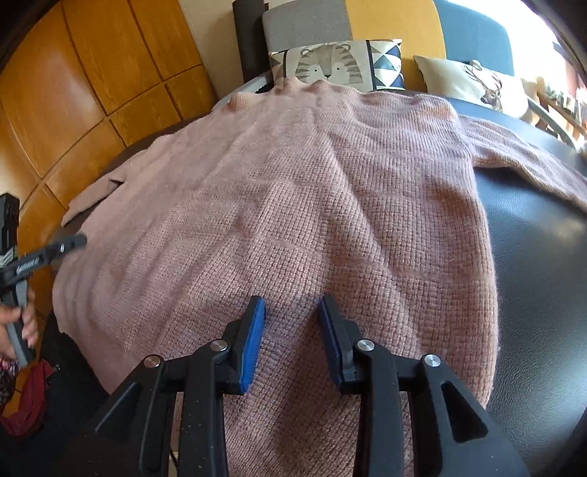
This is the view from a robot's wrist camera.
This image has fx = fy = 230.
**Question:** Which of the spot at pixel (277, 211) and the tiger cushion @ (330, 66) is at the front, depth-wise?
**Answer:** The spot at pixel (277, 211).

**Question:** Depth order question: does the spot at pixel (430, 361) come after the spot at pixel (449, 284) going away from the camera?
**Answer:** No.

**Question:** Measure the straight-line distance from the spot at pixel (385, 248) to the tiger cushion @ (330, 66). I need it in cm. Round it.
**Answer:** 79 centimeters.

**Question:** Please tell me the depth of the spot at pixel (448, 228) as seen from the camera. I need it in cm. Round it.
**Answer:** 11 centimeters.

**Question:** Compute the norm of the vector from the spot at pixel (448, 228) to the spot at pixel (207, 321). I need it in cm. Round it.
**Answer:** 15 centimeters.

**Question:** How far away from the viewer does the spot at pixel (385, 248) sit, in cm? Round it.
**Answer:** 12 centimeters.

